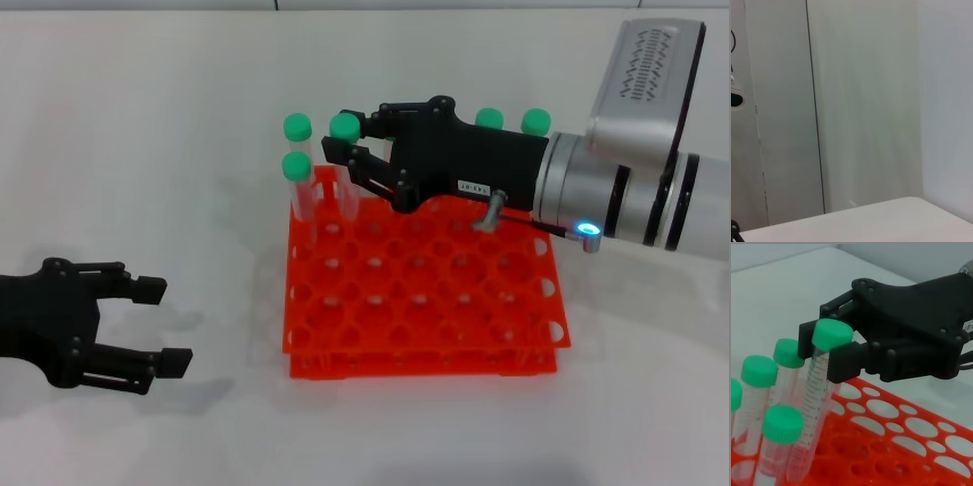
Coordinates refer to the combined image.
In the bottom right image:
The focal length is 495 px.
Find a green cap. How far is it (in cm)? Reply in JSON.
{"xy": [832, 333], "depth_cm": 27.3}
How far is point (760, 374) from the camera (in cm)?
28.2
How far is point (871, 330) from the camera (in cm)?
30.9
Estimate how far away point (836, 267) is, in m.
0.85
